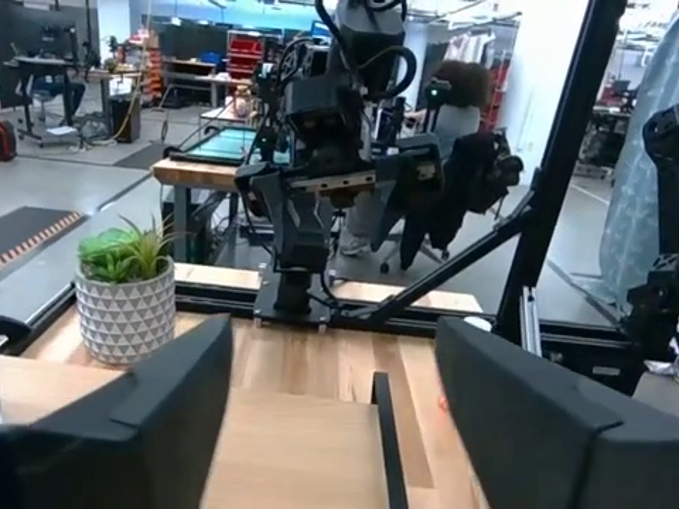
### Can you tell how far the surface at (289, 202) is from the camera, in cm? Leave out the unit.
44.5

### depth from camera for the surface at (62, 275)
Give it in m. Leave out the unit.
2.473

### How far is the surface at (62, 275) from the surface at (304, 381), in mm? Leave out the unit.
2390

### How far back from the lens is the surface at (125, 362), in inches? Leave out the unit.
23.7

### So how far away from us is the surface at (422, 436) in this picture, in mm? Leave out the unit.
568

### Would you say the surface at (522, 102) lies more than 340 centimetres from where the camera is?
Yes.

